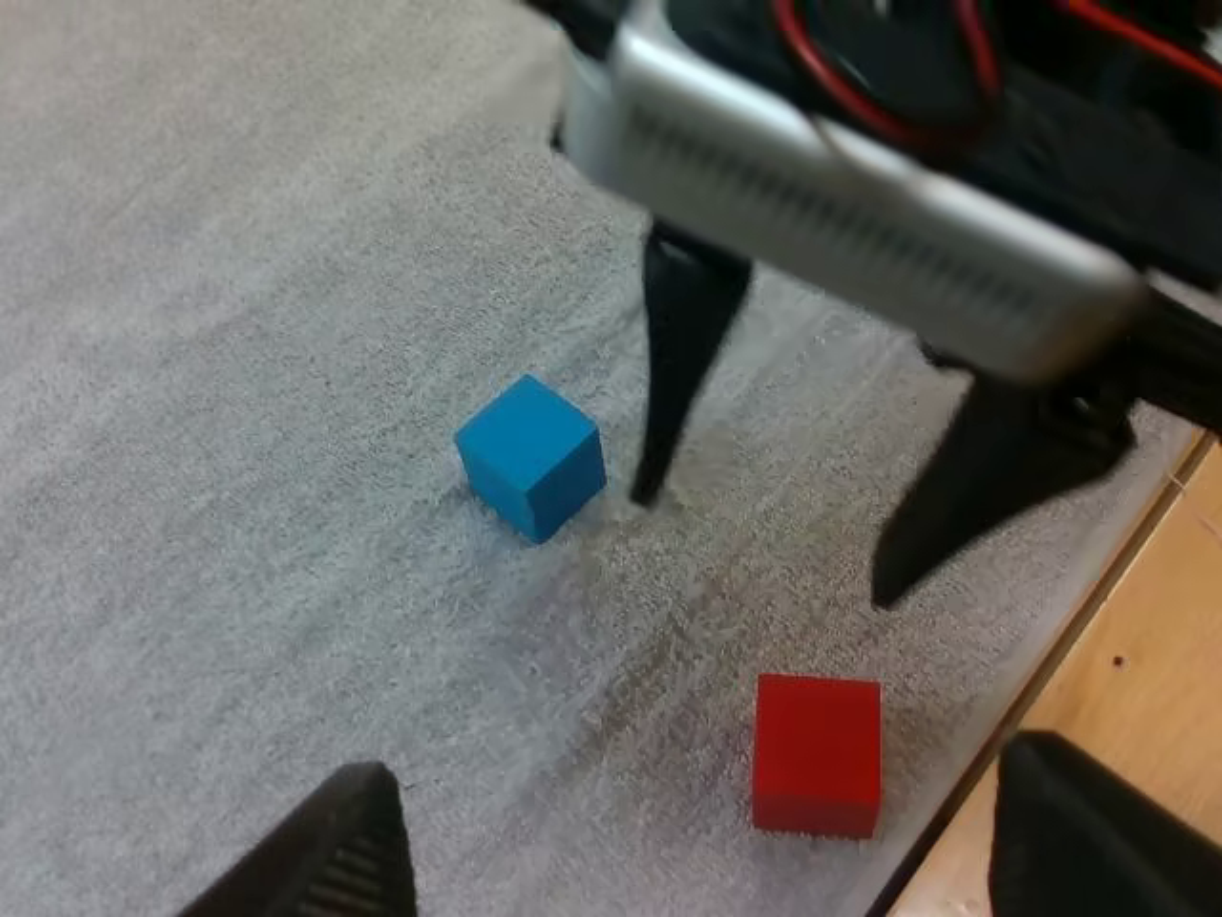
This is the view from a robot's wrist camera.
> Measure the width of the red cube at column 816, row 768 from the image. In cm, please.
roughly 3.5 cm
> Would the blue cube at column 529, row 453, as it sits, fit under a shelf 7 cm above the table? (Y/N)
Y
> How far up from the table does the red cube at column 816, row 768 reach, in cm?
It's 6.8 cm tall.
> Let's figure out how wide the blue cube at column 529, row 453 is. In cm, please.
My estimate is 5.2 cm.
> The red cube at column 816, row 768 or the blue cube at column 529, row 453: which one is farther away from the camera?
The blue cube is further.
